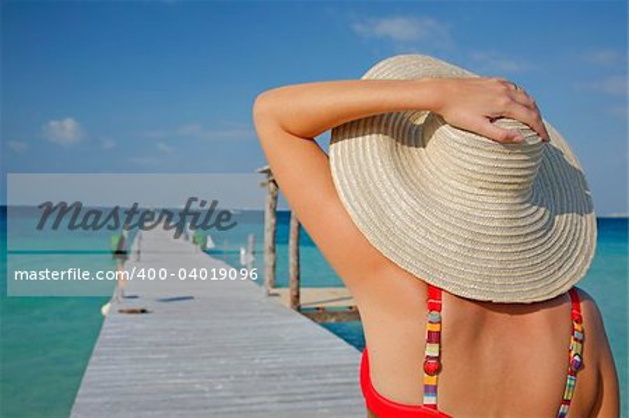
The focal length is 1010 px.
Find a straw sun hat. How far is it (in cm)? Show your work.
Position in the image: (464, 197)
Endpoints: (336, 127), (587, 264)
Span in the image = √((587 - 336)² + (264 - 127)²) = 286 px
Actual span ≈ 44.3 cm
Distance from the camera = focal length · actual span / span in the image = 1010 · 44.3 / 286 = 156.4 cm
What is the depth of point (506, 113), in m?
1.511
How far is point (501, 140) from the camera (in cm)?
149.6
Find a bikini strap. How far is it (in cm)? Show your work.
Position in the image: (432, 347)
Endpoints: (429, 407), (435, 287)
Span in the image = √((435 - 429)² + (407 - 287)²) = 120 px
Actual span ≈ 17.9 cm
Distance from the camera = focal length · actual span / span in the image = 1010 · 17.9 / 120 = 150.7 cm
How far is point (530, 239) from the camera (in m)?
1.603
